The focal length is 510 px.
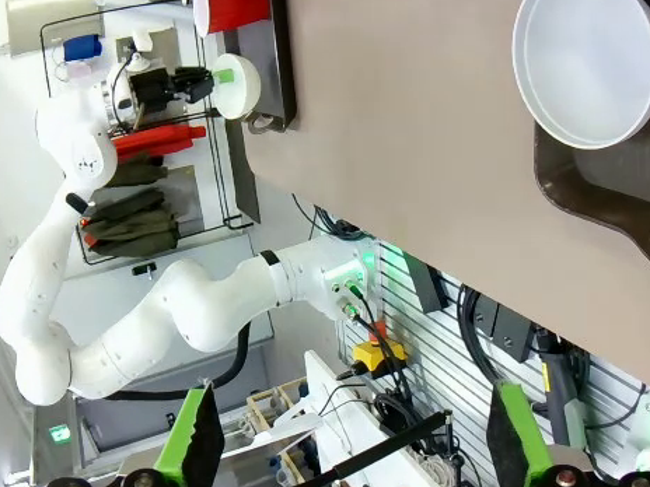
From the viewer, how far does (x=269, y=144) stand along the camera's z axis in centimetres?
94.9

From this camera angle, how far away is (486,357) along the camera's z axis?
2.448ft

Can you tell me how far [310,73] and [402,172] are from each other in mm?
250

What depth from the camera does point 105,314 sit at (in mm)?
3929

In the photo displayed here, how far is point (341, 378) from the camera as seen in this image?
3.688ft

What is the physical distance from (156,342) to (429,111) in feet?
2.145

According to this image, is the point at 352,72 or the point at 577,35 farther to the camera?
the point at 352,72

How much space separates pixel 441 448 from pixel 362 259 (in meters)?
0.399

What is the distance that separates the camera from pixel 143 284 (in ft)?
13.190

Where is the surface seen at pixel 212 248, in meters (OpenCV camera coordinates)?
(-0.964, 0.039, 4.275)

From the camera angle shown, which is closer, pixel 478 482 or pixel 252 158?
pixel 478 482

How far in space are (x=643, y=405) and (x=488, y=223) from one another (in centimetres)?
29.4

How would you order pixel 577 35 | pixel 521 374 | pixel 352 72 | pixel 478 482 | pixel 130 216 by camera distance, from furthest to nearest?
pixel 130 216 > pixel 478 482 > pixel 521 374 > pixel 352 72 > pixel 577 35

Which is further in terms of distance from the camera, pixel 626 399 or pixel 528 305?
pixel 626 399

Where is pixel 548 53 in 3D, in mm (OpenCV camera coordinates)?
(154, -133, 313)

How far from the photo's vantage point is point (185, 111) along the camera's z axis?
12.311 feet

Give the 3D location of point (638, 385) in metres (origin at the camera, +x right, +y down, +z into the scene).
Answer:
(0.358, 0.162, 0.490)

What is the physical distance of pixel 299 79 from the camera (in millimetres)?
761

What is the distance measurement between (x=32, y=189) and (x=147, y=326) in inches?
117.10

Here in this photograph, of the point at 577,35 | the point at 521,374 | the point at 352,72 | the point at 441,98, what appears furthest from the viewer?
the point at 521,374

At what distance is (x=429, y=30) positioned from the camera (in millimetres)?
467

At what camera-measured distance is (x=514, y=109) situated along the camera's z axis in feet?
1.309

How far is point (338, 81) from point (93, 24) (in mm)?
3182
